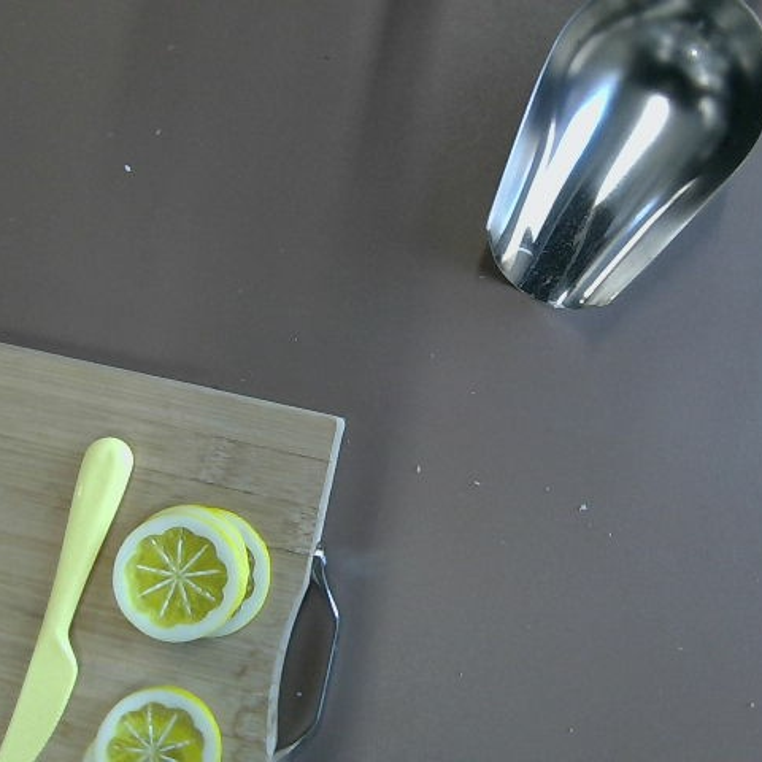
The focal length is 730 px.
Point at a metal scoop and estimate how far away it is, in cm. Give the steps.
Pixel: (648, 103)
Opposite edges: (529, 102), (720, 184)
Apparent size = √((720 − 529)² + (184 − 102)²) = 208 px
Real size ≈ 9.1 cm
Depth = focal length × real size ÷ apparent size = 730 × 9.1 ÷ 208 = 31.9 cm
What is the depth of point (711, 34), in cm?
31.6
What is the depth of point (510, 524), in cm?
35.2
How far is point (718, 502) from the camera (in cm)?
34.8
